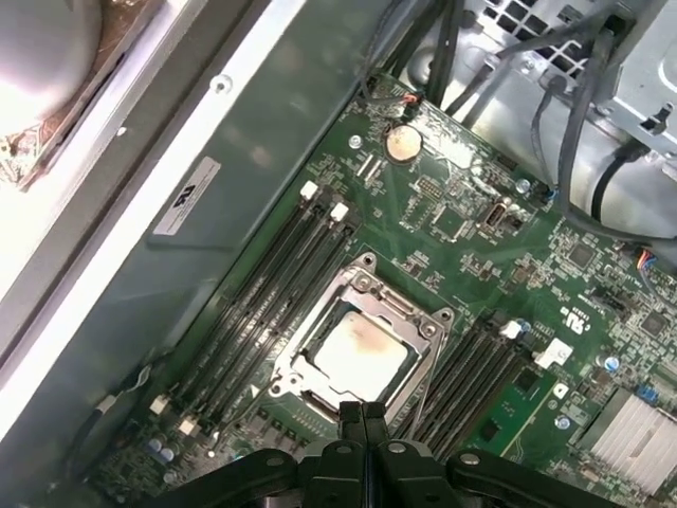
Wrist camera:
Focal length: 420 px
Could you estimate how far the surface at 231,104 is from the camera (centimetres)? 9.9 centimetres
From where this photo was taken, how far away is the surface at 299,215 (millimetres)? 243 millimetres
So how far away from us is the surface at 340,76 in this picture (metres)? 0.203 metres
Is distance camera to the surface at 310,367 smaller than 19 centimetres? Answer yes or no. no
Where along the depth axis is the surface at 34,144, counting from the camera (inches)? 10.5 inches
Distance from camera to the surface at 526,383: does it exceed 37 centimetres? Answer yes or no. no
